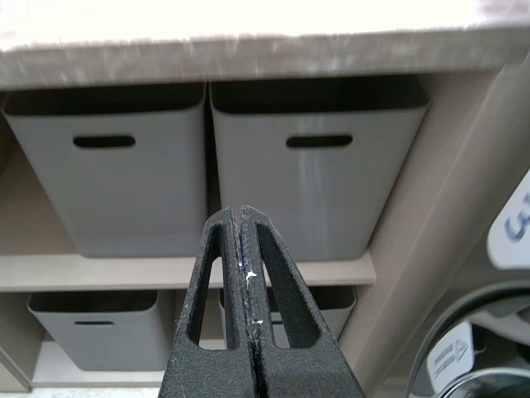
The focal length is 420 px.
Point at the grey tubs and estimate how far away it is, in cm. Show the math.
Position in the image: (111, 175)
Edges: (36, 173), (205, 169)
Apparent size = sqrt((205 - 36)^2 + (173 - 169)^2) = 169 px
Real size: about 23.3 cm
Distance from the camera = focal length * real size / apparent size = 420 * 23.3 / 169 = 57.9 cm
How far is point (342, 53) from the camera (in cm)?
35.0
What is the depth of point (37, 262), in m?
0.745
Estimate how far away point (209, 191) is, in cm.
66.2
